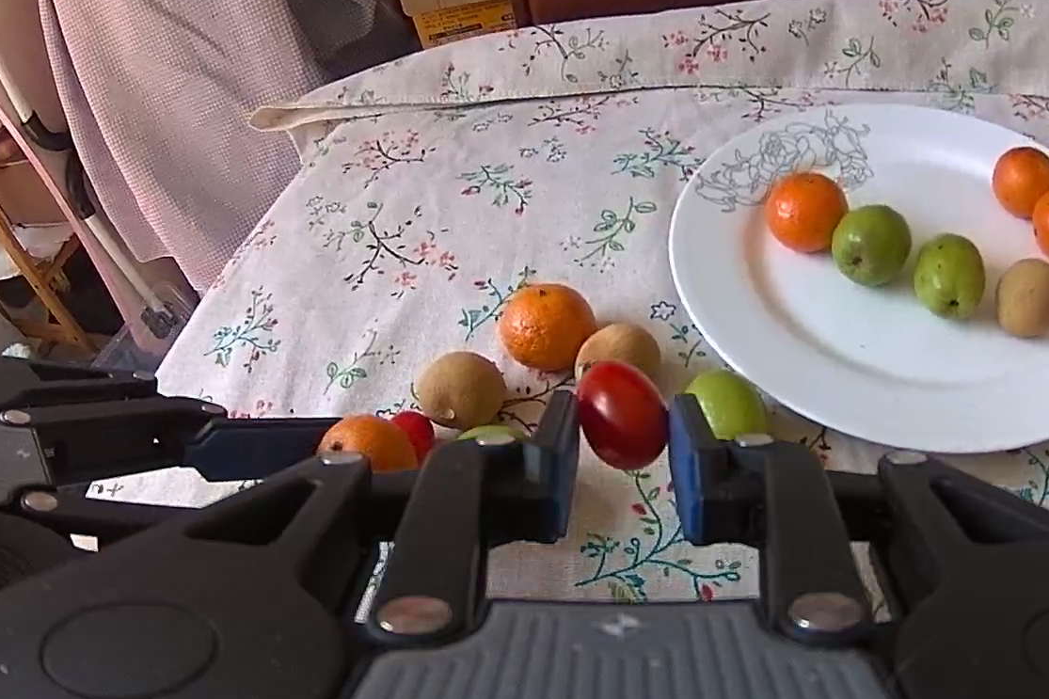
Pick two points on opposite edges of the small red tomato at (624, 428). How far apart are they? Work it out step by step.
Actual span ≈ 2.3 cm
Edge pixels: (616, 360), (630, 471)
Span in pixels = √((630 - 616)² + (471 - 360)²) = 112 px
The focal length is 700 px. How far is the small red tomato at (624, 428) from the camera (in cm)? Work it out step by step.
Distance = focal length × actual span / span in pixels = 700 × 2.3 / 112 = 14.4 cm
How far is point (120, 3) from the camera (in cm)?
46.5
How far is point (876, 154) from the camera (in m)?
0.32
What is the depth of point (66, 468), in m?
0.13
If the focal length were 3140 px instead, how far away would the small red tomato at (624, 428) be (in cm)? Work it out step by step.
Distance = focal length × actual span / span in pixels = 3140 × 2.3 / 112 = 64.5 cm
